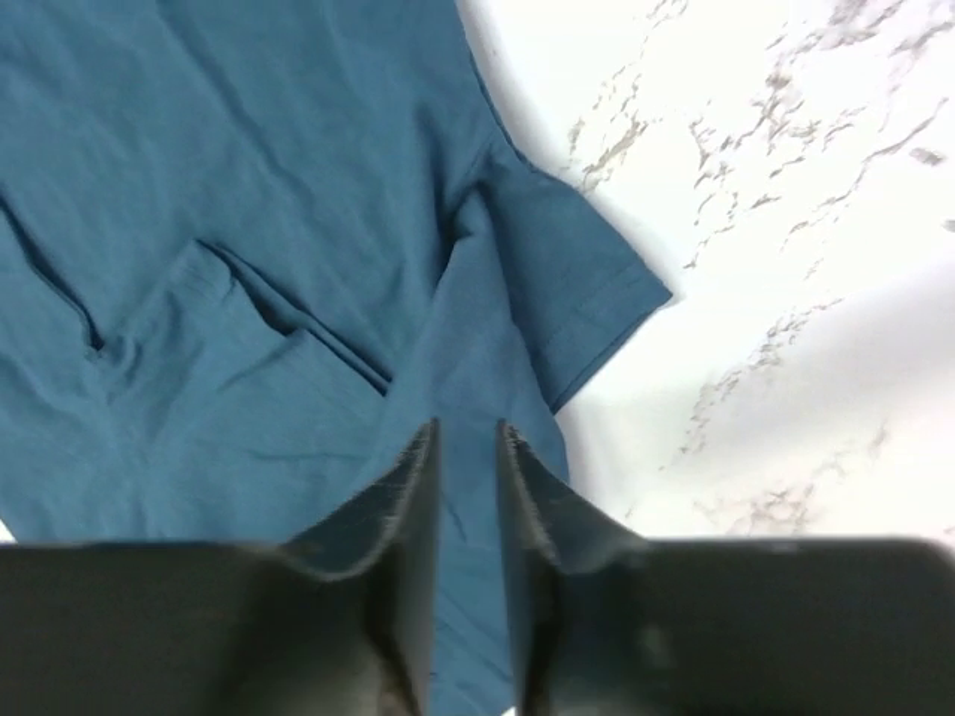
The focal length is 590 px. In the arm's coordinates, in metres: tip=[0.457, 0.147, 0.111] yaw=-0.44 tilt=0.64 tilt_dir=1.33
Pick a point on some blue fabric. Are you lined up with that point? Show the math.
Blue fabric: at (287, 249)
Going straight down, the gripper lands at: (497, 368)
Offset right in the image ≈ -0.091 m
Offset up in the image ≈ 0.042 m
Image right, in the arm's axes = (cos(yaw), sin(yaw)) = (cos(-0.44), sin(-0.44)) = (0.905, -0.426)
Image up, in the arm's axes = (-sin(yaw), cos(yaw)) = (0.426, 0.905)
Move = offset right × image right + offset up × image up = -0.091 × (0.905, -0.426) + 0.042 × (0.426, 0.905) = (-0.064, 0.077) m
Target = tip + move = (0.457, 0.147) + (-0.064, 0.077) = (0.393, 0.224) m
Length of the move = √((-0.064)² + 0.077²) = 0.100 m
Lined up (within 0.02 m)? 0.100 ≥ 0.02, so no
